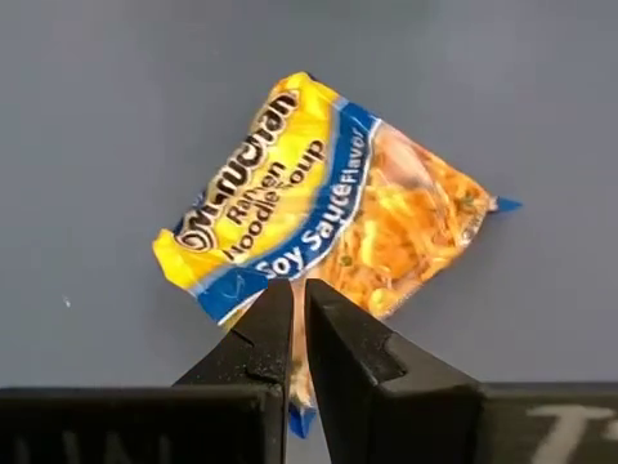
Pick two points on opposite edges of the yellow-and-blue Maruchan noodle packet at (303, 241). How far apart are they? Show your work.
Real size ≈ 9.1 cm
Endpoints: (218, 173), (390, 311)
Size in the image = √((390 − 218)² + (311 − 173)²) = 221 px
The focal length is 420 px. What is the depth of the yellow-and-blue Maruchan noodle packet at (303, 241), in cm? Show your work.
Depth = focal length × real size ÷ size in the image = 420 × 9.1 ÷ 221 = 17.3 cm
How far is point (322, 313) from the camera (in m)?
0.083
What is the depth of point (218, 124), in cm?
22.5
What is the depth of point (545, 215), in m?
0.173
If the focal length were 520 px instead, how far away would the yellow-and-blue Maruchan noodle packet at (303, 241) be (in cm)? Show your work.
Depth = focal length × real size ÷ size in the image = 520 × 9.1 ÷ 221 = 21.4 cm
